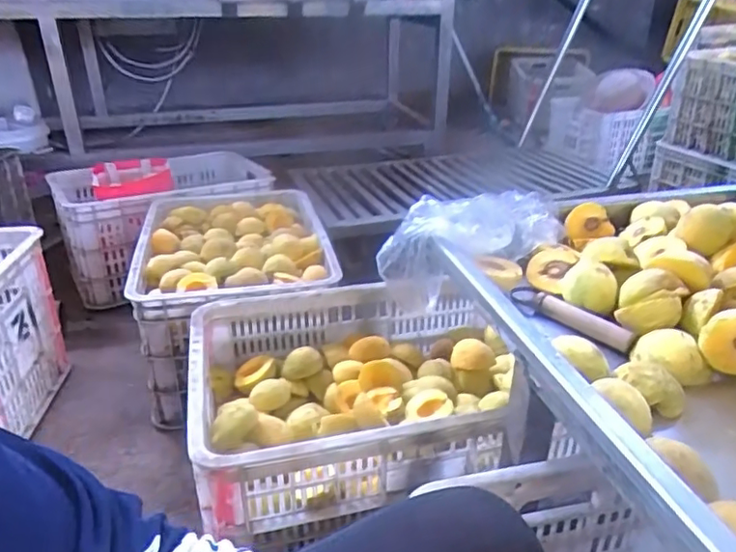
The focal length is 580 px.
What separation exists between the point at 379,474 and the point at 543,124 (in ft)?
6.959

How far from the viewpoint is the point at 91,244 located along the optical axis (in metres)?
1.489

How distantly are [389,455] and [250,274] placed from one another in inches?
19.99

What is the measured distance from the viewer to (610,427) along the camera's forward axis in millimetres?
402

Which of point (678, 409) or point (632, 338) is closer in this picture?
point (678, 409)

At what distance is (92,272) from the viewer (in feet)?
4.938

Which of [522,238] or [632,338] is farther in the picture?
[522,238]

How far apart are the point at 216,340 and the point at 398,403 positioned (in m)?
0.334

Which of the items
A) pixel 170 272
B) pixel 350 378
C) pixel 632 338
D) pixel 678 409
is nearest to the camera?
pixel 678 409

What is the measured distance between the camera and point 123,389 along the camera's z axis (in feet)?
3.967

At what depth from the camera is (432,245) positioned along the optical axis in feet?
2.343

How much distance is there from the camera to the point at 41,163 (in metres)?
2.551

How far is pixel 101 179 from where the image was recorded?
1.689m

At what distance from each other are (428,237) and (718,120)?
1392 millimetres

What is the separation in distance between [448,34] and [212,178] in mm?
1038

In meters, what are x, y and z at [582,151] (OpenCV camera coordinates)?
(0.899, -0.524, 2.414)

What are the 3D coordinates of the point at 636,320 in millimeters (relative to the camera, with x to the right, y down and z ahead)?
(267, 45, 572)

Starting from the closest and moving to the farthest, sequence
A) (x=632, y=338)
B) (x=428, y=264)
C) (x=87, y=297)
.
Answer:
(x=632, y=338) < (x=428, y=264) < (x=87, y=297)

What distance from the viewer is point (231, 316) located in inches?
36.80

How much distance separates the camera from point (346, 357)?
0.910 m

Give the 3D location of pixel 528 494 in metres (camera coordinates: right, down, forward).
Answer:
(0.166, 0.226, 0.597)

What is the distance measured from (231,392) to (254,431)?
0.168m

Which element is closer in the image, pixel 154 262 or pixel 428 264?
pixel 428 264
